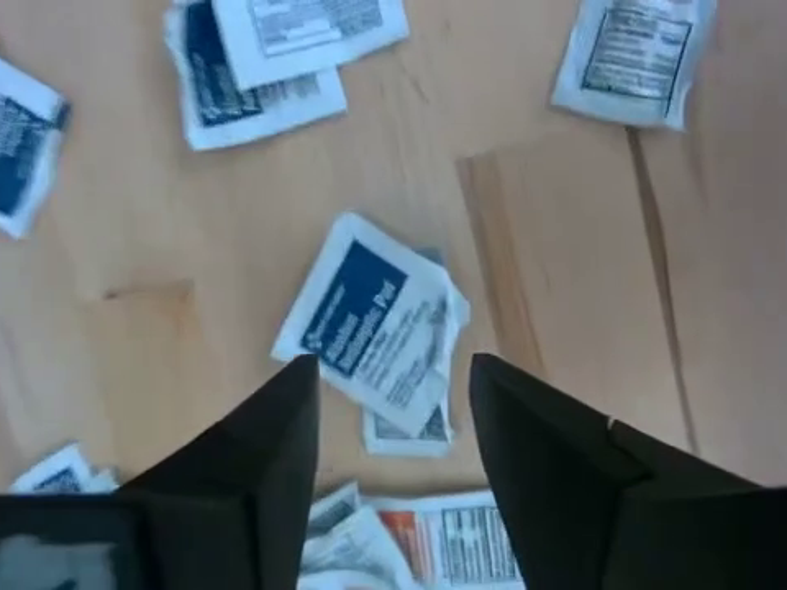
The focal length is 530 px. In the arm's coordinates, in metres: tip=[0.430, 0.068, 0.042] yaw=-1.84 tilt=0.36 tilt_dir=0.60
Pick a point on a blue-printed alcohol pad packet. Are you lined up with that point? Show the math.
Blue-printed alcohol pad packet: at (379, 312)
Spot straight below the gripper: (444, 330)
Gap right in the picture ≈ -0.020 m
Gap up in the picture ≈ 0.006 m
Picture right, in the arm's axes = (cos(yaw), sin(yaw)) = (cos(-1.84), sin(-1.84)) = (-0.266, -0.964)
Picture up, in the arm's axes = (-sin(yaw), cos(yaw)) = (0.964, -0.266)
Move = gap right × picture right + gap up × picture up = -0.020 × (-0.266, -0.964) + 0.006 × (0.964, -0.266) = (0.011, 0.018) m
Target = tip + move = (0.430, 0.068) + (0.011, 0.018) = (0.441, 0.086) m
Length of the move = √(0.011² + 0.018²) = 0.021 m
Lined up (within 0.02 m)? 0.021 ≥ 0.02, so no
